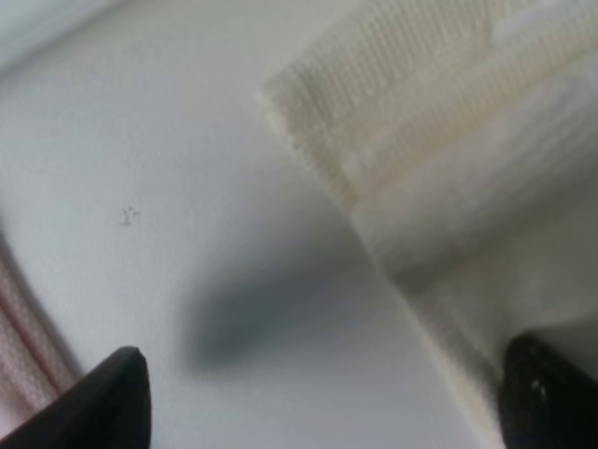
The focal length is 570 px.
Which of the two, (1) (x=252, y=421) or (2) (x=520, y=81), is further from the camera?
(1) (x=252, y=421)

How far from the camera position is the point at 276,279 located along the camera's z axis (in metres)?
0.12

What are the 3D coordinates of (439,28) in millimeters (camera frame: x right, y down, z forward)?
(26, -36, 107)

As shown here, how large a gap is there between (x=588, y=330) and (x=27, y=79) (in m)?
0.12

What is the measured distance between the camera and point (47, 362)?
135mm

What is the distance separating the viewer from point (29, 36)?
0.12m

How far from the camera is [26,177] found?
0.12m

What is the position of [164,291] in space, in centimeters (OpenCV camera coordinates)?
(-3.0, 1.6, 12.9)

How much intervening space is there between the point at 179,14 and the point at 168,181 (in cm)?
3.3

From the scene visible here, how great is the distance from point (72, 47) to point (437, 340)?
0.315ft

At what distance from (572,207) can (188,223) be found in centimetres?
7.8

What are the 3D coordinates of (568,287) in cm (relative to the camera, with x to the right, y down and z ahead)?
(5.3, 1.3, 11.3)

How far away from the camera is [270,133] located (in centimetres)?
11.6

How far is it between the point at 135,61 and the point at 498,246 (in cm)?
8.1

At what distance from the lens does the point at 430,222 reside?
0.12 meters

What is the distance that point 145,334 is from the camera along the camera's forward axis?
132 mm

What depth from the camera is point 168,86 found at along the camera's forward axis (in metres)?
0.12

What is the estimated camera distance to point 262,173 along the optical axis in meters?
0.12

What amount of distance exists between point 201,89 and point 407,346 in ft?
0.23
